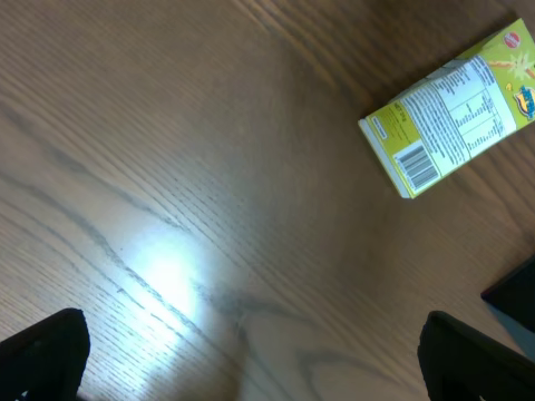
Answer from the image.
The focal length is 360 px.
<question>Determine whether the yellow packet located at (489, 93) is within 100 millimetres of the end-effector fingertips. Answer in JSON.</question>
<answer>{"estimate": false}</answer>
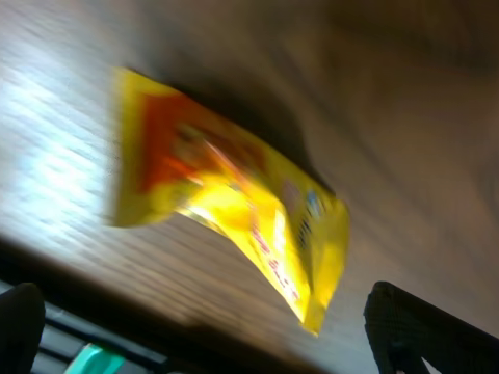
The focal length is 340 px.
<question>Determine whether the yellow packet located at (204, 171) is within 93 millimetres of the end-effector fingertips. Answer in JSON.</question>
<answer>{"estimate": true}</answer>
